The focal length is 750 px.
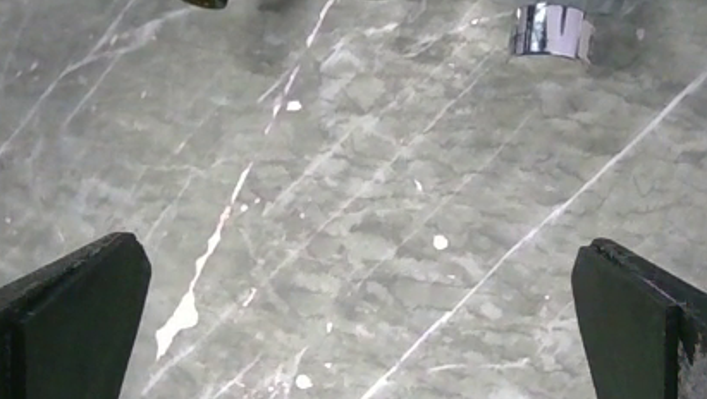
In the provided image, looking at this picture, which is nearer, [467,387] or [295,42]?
[467,387]

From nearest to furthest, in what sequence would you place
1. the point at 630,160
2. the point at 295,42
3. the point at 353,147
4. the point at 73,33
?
the point at 630,160 → the point at 353,147 → the point at 295,42 → the point at 73,33

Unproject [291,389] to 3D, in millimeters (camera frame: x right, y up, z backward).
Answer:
(-30, -92, -368)

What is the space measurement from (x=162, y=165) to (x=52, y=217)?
0.08m

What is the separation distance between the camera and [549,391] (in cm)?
31.5

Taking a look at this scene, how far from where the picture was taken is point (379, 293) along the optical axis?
35.8 cm

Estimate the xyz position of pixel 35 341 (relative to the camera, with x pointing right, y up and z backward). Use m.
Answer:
(-0.045, -0.020, -0.108)

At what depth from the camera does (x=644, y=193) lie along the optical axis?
31.4cm

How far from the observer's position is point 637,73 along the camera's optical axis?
0.33m

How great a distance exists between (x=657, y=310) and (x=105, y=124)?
16.00 inches

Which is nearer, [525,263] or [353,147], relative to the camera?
[525,263]

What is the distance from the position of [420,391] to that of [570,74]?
160 millimetres

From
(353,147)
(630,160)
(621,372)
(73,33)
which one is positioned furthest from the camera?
(73,33)

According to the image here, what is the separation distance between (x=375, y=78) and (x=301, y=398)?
16.2 cm

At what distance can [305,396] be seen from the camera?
36.4 centimetres

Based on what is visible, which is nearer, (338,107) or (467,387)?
(467,387)

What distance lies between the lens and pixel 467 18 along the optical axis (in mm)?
366

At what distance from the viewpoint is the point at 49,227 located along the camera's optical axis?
1.506 feet

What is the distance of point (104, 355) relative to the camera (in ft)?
0.44

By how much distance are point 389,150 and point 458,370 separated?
0.11 meters

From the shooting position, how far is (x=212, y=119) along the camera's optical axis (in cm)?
42.2

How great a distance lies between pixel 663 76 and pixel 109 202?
0.31 meters

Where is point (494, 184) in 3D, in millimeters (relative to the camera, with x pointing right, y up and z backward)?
(66, 7, -343)
